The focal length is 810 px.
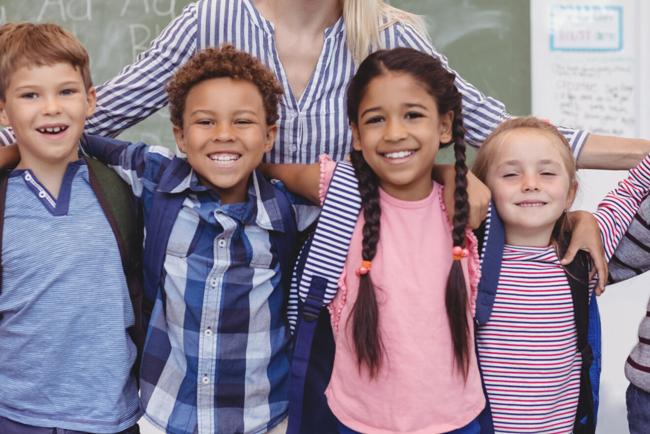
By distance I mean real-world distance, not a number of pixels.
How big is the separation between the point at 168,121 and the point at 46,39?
1.88 m

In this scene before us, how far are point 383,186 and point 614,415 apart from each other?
240cm

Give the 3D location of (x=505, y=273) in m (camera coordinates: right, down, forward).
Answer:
(0.31, 0.10, 1.39)

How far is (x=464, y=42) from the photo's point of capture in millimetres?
3281

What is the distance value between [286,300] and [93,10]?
7.10 ft

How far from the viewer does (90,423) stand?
1.31 m

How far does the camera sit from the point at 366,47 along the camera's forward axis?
1612mm

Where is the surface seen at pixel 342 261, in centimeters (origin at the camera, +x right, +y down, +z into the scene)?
(3, 7, 135)

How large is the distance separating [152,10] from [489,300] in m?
2.29

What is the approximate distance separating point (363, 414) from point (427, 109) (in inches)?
20.1

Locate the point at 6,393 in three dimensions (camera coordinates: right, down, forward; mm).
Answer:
(-533, 295, 1330)

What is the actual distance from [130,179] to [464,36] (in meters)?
2.12

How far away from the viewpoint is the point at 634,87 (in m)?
3.37

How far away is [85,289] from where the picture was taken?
135 centimetres

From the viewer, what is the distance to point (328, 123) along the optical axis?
5.21 ft

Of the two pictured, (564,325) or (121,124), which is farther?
(121,124)

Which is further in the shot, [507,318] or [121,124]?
[121,124]

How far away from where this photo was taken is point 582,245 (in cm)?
139

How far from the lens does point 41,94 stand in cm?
139

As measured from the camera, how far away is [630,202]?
5.07 feet

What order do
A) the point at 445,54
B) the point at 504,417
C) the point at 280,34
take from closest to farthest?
the point at 504,417 → the point at 280,34 → the point at 445,54

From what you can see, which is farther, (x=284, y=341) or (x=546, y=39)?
(x=546, y=39)

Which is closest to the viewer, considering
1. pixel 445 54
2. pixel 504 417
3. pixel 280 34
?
pixel 504 417
